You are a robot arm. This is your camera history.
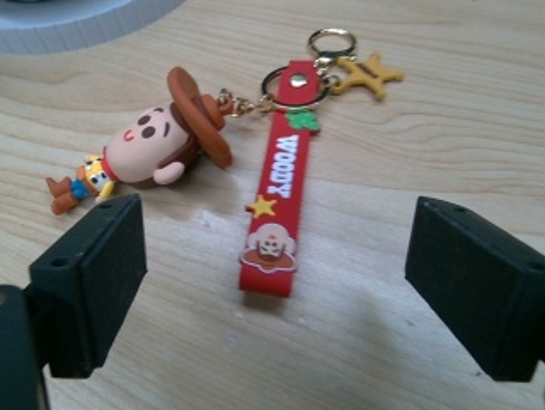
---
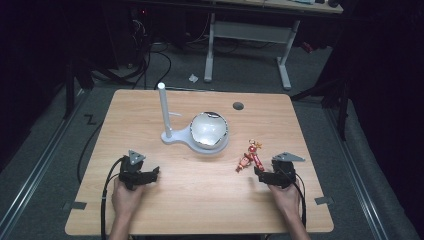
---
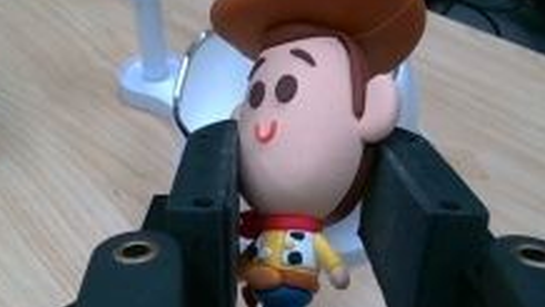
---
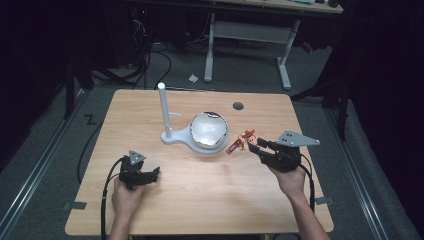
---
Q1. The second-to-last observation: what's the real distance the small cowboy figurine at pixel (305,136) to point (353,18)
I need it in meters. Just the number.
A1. 0.023

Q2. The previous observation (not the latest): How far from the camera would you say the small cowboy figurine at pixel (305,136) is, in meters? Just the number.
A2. 0.091

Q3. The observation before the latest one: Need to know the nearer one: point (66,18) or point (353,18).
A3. point (353,18)

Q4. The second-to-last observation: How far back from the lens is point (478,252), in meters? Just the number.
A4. 0.074

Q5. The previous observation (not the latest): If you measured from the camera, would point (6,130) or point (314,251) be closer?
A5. point (314,251)

